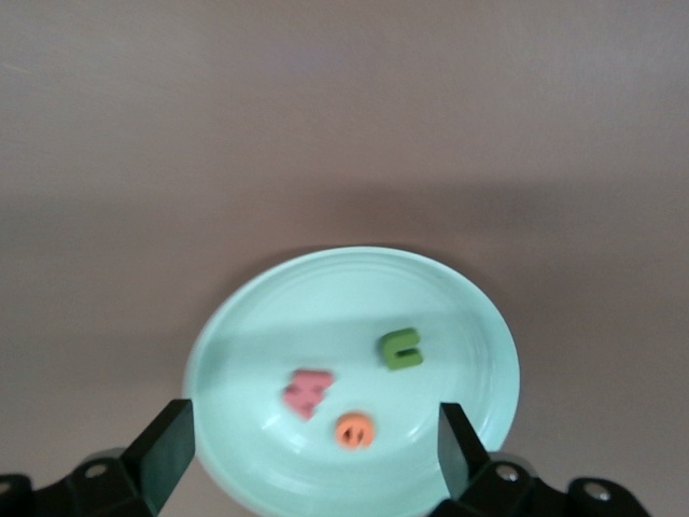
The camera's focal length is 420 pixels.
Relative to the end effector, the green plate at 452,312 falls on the right.
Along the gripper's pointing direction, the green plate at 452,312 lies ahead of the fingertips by 3.7in.
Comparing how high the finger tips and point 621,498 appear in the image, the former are higher.
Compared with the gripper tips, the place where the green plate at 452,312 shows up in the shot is higher.
